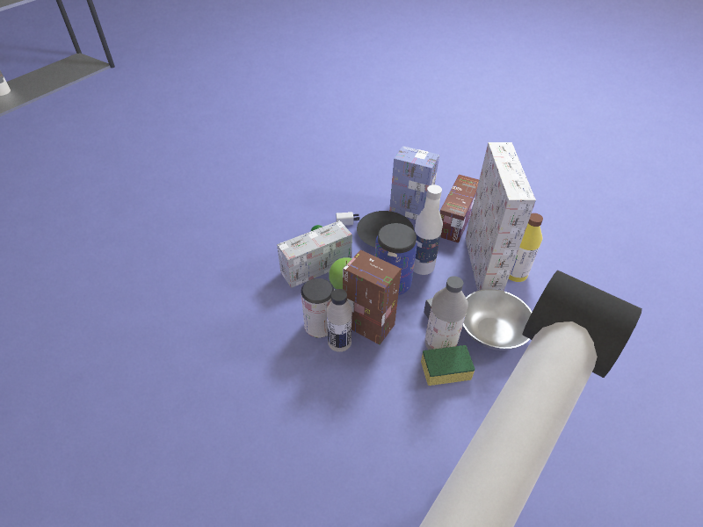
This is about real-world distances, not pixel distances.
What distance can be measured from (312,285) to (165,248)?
0.463 meters

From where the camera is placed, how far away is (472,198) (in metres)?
1.239

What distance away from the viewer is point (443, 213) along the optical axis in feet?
3.968

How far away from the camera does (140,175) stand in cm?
143.9

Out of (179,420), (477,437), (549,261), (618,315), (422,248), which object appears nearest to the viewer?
(477,437)

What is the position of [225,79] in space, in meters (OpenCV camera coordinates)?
(-0.477, -0.696, 1.864)

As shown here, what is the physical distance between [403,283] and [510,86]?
1135mm

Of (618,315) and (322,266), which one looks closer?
(618,315)

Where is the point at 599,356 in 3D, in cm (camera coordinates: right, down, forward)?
(22.2, 8.3, 44.1)

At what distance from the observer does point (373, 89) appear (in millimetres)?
1821

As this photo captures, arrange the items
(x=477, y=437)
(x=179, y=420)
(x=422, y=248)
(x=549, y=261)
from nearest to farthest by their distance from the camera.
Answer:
(x=477, y=437) < (x=179, y=420) < (x=422, y=248) < (x=549, y=261)

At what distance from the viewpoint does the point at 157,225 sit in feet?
4.226

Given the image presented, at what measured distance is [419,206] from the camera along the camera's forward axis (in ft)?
4.187

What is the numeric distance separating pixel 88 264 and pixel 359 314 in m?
0.683

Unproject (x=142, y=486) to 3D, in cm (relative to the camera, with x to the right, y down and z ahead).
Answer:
(-35.2, 37.5, 83.1)

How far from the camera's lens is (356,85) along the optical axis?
183.9cm

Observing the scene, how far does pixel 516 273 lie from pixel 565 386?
2.492 feet

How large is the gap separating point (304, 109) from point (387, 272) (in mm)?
984

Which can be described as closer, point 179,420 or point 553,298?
point 553,298

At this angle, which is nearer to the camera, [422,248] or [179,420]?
[179,420]

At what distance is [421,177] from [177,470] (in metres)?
0.823

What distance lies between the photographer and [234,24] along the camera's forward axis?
7.358 ft

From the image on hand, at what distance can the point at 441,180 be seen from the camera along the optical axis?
143.4 cm
